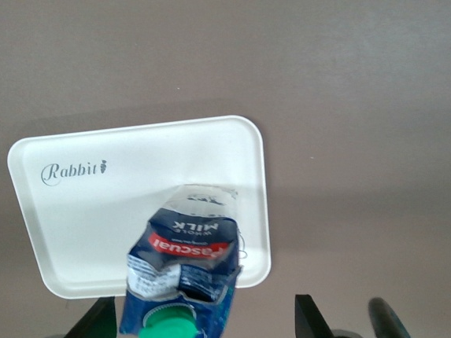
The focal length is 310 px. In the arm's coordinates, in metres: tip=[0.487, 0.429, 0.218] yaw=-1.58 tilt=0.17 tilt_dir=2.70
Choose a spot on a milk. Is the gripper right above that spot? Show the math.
Milk: at (183, 268)
Spot straight below the gripper: (210, 273)
Gap right in the picture ≈ -0.016 m
Gap up in the picture ≈ 0.006 m
Picture right, in the arm's axes = (cos(yaw), sin(yaw)) = (cos(-1.58), sin(-1.58)) = (-0.009, -1.000)
Picture up, in the arm's axes = (-sin(yaw), cos(yaw)) = (1.000, -0.009)
Move = gap right · picture right + gap up · picture up = -0.016 · (-0.009, -1.000) + 0.006 · (1.000, -0.009) = (0.006, 0.016) m
Goal = tip + move = (0.487, 0.429) + (0.006, 0.016) = (0.493, 0.445) m
Distance to move = √(0.006² + 0.016²) = 0.017 m
Lined up (within 0.02 m)? 0.017 < 0.02, so yes
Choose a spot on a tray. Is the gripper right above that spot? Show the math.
Tray: at (90, 221)
Spot straight below the gripper: (210, 273)
Gap right in the picture ≈ -0.175 m
Gap up in the picture ≈ -0.038 m (measured parallel to the ground, though from here the point appears above the landing spot)
Picture right, in the arm's axes = (cos(yaw), sin(yaw)) = (cos(-1.58), sin(-1.58)) = (-0.009, -1.000)
Picture up, in the arm's axes = (-sin(yaw), cos(yaw)) = (1.000, -0.009)
Move = gap right · picture right + gap up · picture up = -0.175 · (-0.009, -1.000) + (-0.038) · (1.000, -0.009) = (-0.036, 0.175) m
Goal = tip + move = (0.487, 0.429) + (-0.036, 0.175) = (0.451, 0.604) m
Distance to move = √((-0.036)² + 0.175²) = 0.179 m
Lined up (within 0.02 m)? 0.179 ≥ 0.02, so no
